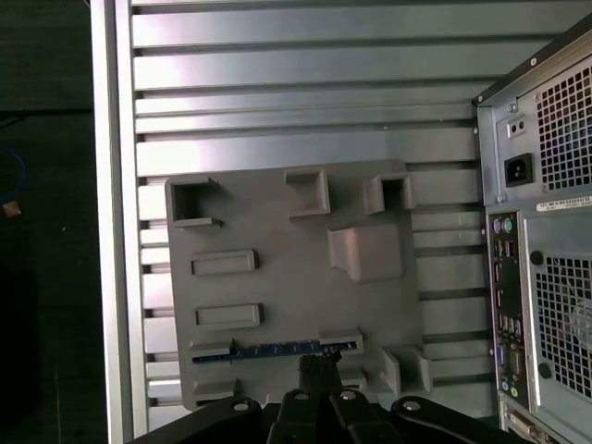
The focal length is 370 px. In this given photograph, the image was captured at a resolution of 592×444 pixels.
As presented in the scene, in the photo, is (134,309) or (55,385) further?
(55,385)

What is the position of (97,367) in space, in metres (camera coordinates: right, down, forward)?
(-0.585, 0.417, 1.077)

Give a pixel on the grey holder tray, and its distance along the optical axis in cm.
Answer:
[277, 212], 32.3 cm

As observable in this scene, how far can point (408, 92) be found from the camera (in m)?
0.34

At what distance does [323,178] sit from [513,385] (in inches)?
9.02

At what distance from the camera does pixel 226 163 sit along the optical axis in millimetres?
330

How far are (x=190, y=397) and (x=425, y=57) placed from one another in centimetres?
37.3

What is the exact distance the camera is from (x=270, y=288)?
32.2 cm

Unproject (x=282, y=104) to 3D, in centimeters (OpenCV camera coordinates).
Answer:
(-1.1, -11.1, 33.4)

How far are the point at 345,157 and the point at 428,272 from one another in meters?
0.13

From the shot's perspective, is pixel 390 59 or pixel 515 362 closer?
pixel 515 362

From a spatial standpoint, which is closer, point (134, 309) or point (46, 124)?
point (134, 309)

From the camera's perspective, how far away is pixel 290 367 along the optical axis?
32.1cm

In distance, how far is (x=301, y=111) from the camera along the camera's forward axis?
33.4cm

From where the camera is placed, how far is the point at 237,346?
12.58 inches

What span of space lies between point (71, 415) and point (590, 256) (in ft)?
4.32

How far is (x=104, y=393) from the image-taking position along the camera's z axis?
1.08 metres

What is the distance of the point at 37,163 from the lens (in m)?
1.10
